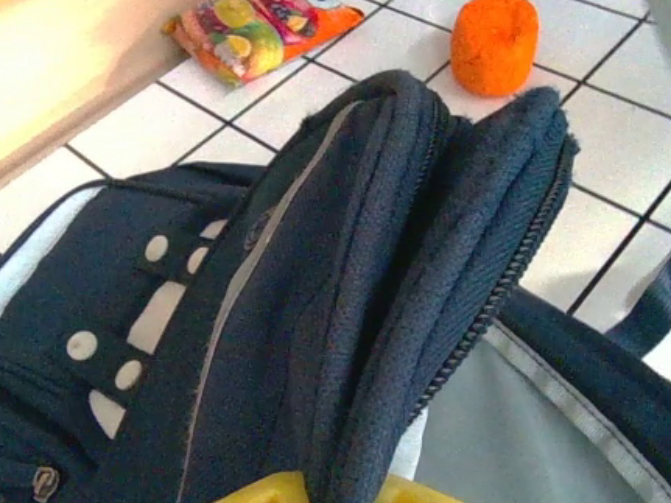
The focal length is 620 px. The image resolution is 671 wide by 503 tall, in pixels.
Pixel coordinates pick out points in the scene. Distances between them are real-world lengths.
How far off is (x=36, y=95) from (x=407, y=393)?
52.4cm

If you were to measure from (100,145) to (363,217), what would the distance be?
46.4 cm

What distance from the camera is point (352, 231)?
0.312ft

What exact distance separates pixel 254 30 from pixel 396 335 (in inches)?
19.44

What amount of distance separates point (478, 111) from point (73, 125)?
0.341 metres

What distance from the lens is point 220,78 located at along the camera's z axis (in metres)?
0.545

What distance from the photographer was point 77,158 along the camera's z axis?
49.9 cm

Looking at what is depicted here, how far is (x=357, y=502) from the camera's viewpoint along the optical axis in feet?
0.231

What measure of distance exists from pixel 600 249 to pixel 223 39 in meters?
0.345

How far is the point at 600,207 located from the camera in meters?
0.418

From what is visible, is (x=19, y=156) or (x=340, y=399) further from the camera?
(x=19, y=156)

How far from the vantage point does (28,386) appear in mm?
348

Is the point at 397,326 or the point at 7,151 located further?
the point at 7,151

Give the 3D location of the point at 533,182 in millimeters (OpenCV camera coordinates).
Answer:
(29, -10, 93)

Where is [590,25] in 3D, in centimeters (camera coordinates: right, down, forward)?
(21.8, -19.2, 54.1)

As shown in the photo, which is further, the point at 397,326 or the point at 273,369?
the point at 273,369

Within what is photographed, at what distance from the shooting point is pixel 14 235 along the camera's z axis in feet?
1.483

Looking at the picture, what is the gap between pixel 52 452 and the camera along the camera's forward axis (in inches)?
13.10

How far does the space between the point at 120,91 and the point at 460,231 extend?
54.0cm

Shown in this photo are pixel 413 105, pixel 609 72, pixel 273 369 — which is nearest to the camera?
pixel 413 105

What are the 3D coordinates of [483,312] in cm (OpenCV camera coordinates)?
(2.1, 0.9, 9.0)

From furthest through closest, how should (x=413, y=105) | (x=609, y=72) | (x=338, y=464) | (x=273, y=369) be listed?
(x=609, y=72), (x=273, y=369), (x=413, y=105), (x=338, y=464)

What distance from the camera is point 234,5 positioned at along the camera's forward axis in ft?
1.799
